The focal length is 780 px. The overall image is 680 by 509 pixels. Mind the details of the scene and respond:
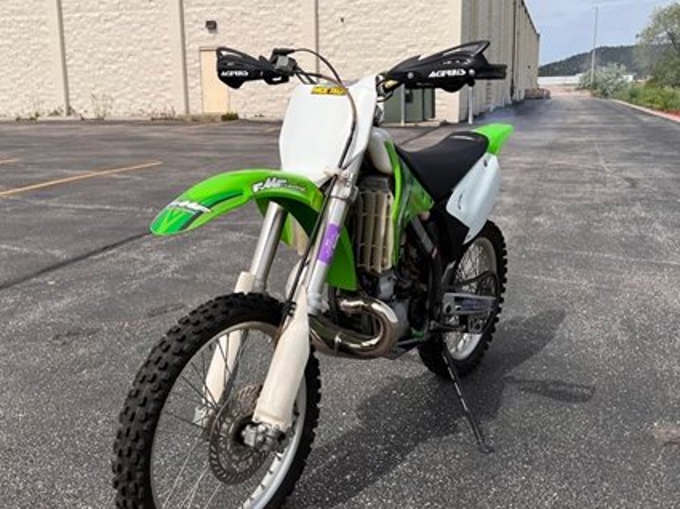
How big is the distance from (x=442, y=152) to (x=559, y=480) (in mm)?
1503

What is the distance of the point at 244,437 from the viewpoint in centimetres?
257

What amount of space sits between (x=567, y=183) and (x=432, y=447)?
9.16 m

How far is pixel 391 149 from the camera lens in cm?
302

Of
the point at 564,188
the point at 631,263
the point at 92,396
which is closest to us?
the point at 92,396

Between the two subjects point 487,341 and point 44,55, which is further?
point 44,55

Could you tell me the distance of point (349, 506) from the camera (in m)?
2.90

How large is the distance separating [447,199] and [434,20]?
25153mm

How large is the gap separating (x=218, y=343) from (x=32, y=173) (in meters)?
11.2

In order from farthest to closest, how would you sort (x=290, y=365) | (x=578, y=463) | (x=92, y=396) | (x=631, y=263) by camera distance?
1. (x=631, y=263)
2. (x=92, y=396)
3. (x=578, y=463)
4. (x=290, y=365)

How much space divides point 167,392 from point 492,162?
89.8 inches

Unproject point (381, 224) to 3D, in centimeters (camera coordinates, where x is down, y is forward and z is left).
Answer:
(-11, 299, -16)

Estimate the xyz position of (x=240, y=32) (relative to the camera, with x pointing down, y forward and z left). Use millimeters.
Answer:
(-8272, 29490, 3714)

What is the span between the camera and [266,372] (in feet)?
8.63

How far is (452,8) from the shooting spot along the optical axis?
26710 mm

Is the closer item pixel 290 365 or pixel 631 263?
pixel 290 365

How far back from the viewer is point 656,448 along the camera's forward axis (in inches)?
132

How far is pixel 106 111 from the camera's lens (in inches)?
1234

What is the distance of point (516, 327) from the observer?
499 cm

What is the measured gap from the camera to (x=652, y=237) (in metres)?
7.76

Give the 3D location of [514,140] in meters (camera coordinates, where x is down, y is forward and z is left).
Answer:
(-2.95, 20.52, -4.51)

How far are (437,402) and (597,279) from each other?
2.82m

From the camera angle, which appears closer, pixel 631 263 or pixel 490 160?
pixel 490 160
